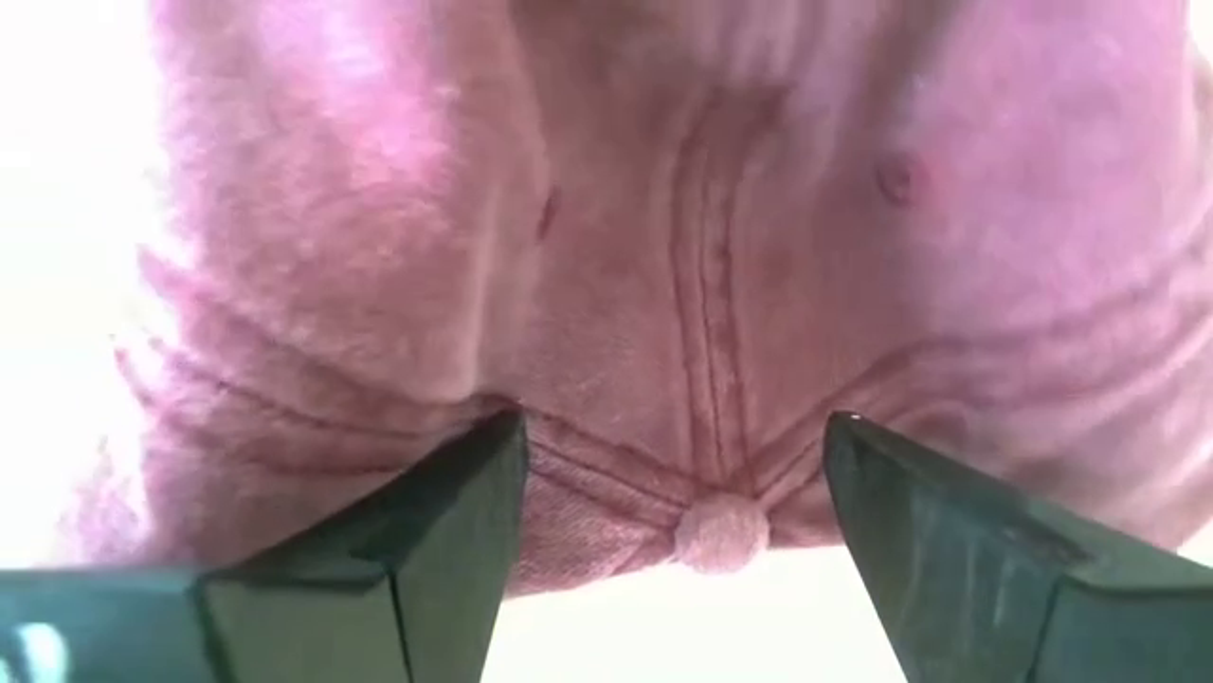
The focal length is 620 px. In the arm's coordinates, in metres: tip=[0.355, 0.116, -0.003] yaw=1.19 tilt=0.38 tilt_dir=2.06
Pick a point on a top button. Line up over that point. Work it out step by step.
Top button: pixel (721, 532)
Spot straight below the gripper: (652, 436)
Error right in the picture ≈ 0.013 m
Error up in the picture ≈ -0.019 m
Picture right, in the arm's axes = (cos(yaw), sin(yaw)) = (cos(1.19), sin(1.19)) = (0.372, 0.928)
Picture up, in the arm's axes = (-sin(yaw), cos(yaw)) = (-0.928, 0.372)
Move = error right * picture right + error up * picture up = 0.013 * (0.372, 0.928) + (-0.019) * (-0.928, 0.372) = (0.022, 0.005) m
Goal = tip + move = (0.355, 0.116) + (0.022, 0.005) = (0.377, 0.121) m
Length of the move = sqrt(0.022^2 + 0.005^2) = 0.023 m
Lined up before the move (within 0.02 m)? 0.023 >= 0.02, so no
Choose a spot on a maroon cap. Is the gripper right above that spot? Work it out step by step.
Maroon cap: pixel (662, 226)
Spot straight below the gripper: (652, 436)
Error right in the picture ≈ 0.002 m
Error up in the picture ≈ 0.038 m
Picture right, in the arm's axes = (cos(yaw), sin(yaw)) = (cos(1.19), sin(1.19)) = (0.372, 0.928)
Picture up, in the arm's axes = (-sin(yaw), cos(yaw)) = (-0.928, 0.372)
Move = error right * picture right + error up * picture up = 0.002 * (0.372, 0.928) + 0.038 * (-0.928, 0.372) = (-0.035, 0.016) m
Goal = tip + move = (0.355, 0.116) + (-0.035, 0.016) = (0.320, 0.132) m
Length of the move = sqrt((-0.035)^2 + 0.016^2) = 0.038 m
Lined up (within 0.02 m)? 0.038 >= 0.02, so no
